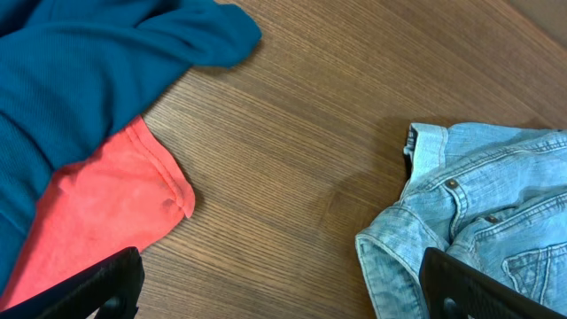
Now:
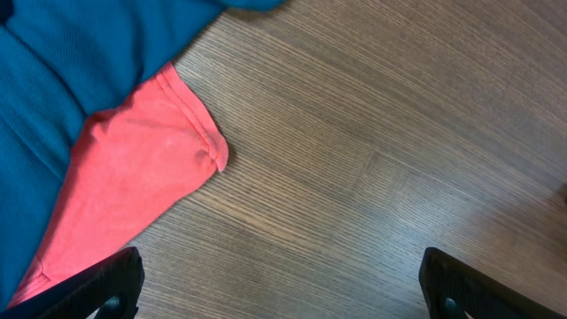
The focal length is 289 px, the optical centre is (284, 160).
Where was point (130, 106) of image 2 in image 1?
[99, 158]
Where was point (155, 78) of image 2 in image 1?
[124, 131]
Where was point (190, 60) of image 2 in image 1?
[159, 113]
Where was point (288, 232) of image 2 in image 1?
[256, 273]
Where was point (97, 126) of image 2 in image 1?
[65, 178]
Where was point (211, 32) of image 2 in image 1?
[179, 86]
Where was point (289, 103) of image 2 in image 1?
[253, 149]
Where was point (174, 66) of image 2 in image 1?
[143, 118]
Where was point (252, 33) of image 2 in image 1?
[217, 86]
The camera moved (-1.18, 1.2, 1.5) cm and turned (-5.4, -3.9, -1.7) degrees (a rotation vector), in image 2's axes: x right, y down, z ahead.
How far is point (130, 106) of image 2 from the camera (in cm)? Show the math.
Same point in image 1: (99, 158)
Lens distortion: small
Corrected for the turn = (99, 158) rotated by (5.4, 3.9, 1.7) degrees = (125, 126)
Disparity in y = 126 − 106 = 20 px
Pixels from centre = 126 − 160 = -34 px
Depth = (focal length × move down − pixels from centre × move ahead) ÷ disparity = (289 × 1.2 − (-34) × 1.5) ÷ 20 = (346.8 − (-51)) ÷ 20 = 397.8 ÷ 20 = 19.9 cm
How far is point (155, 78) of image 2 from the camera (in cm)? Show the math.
Same point in image 1: (124, 131)
Lens distortion: small
Corrected for the turn = (124, 131) rotated by (5.4, 3.9, 1.7) degrees = (148, 100)
Disparity in y = 100 − 78 = 22 px
Pixels from centre = 100 − 160 = -60 px
Depth = (focal length × move down − pixels from centre × move ahead) ÷ disparity = (289 × 1.2 − (-60) × 1.5) ÷ 22 = (346.8 − (-90)) ÷ 22 = 436.8 ÷ 22 = 19.9 cm
